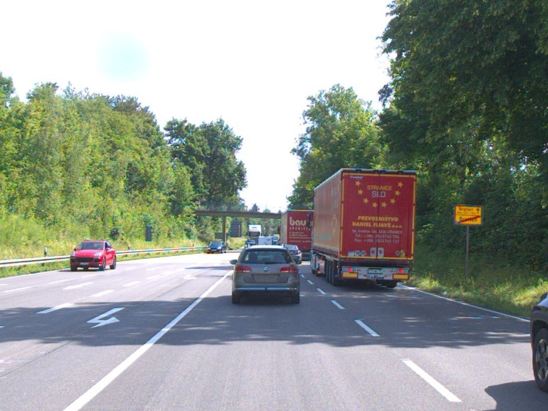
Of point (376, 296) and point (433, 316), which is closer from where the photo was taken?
point (433, 316)

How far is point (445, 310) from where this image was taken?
20.2 m

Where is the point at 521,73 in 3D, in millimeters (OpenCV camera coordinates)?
(6439, -3267, 22091)

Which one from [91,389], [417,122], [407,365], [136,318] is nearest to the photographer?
[91,389]

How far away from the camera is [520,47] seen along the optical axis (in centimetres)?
2284

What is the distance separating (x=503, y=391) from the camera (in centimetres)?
917

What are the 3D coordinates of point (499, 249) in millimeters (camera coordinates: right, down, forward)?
(9890, 1866, 37032)

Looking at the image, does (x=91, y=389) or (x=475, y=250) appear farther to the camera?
(x=475, y=250)

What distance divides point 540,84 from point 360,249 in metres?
8.52

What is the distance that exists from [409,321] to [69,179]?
214 ft

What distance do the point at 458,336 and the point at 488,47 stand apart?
9.34 metres

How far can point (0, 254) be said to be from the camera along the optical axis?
49478mm

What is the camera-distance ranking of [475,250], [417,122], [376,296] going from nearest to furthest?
1. [376,296]
2. [475,250]
3. [417,122]

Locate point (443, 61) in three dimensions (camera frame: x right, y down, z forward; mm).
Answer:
(4816, -3878, 24185)

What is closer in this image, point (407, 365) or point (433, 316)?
point (407, 365)

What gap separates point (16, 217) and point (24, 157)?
1791 cm

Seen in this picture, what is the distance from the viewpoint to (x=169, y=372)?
10.1m

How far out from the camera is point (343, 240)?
28.4 meters

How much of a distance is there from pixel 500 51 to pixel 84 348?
43.1ft

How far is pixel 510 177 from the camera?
1518 inches

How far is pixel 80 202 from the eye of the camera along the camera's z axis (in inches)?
3097

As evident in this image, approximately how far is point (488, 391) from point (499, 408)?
0.94 m

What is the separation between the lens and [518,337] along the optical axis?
14.4 metres
